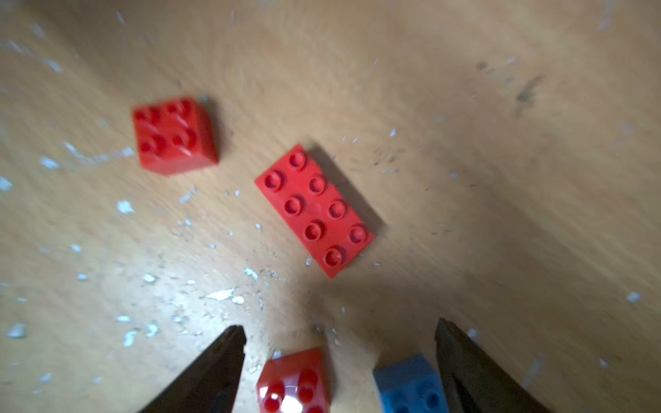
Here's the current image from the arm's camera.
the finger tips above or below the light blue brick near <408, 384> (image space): above
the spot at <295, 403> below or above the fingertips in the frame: below
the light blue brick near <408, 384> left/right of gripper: right
